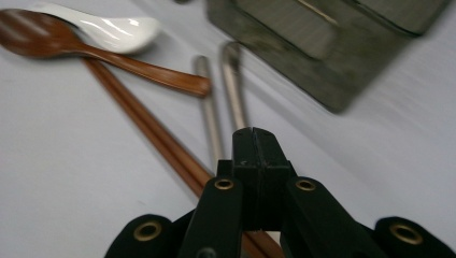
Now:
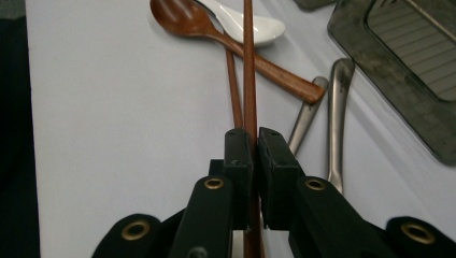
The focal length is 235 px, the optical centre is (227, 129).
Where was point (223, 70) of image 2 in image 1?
[107, 85]
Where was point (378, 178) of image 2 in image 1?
[289, 146]
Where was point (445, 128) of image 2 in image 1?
[326, 83]
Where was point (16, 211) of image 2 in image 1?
out of view
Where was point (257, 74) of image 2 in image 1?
[147, 79]
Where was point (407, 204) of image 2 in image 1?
[318, 160]
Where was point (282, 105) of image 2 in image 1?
[181, 104]
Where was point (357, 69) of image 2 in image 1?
[244, 48]
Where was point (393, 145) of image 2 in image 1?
[293, 111]
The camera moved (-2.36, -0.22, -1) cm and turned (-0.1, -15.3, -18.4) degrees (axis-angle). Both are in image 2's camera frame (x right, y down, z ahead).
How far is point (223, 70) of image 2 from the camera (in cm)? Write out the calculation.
In image 1: (107, 85)
Lens distortion: small
With the camera's turn undone = (107, 85) rotated by (0.1, 15.3, 18.4) degrees = (195, 65)
Parallax in x = 195 - 223 = -28 px
Pixels from centre = 195 - 227 = -32 px
Depth = (focal length * move right - pixels from centre * move ahead) / parallax = (235 * (-2.36) - (-32) * (-1)) / (-28) = (-554.6 - 32) / (-28) = -586.6 / (-28) = 20.9 cm
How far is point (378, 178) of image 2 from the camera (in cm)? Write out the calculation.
In image 1: (289, 146)
Lens distortion: small
With the camera's turn undone = (289, 146) rotated by (0.1, 15.3, 18.4) degrees = (352, 179)
Parallax in x = 352 - 378 = -26 px
Pixels from centre = 352 - 227 = 125 px
Depth = (focal length * move right - pixels from centre * move ahead) / parallax = (235 * (-2.36) - 125 * (-1)) / (-26) = (-554.6 - (-125)) / (-26) = -429.6 / (-26) = 16.5 cm
